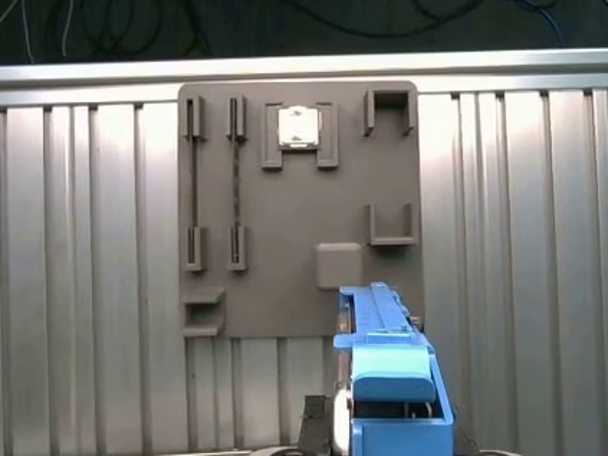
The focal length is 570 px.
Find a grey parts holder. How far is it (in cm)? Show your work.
Location: (299, 173)
Edge pixels: (297, 83), (303, 335)
Size in the image = sqrt((303 - 297)^2 + (335 - 83)^2) = 252 px
Real size: about 21.2 cm
Depth = focal length * real size / size in the image = 570 * 21.2 / 252 = 48.0 cm
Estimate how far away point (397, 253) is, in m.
0.481
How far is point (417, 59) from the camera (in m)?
0.493
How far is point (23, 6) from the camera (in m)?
1.286
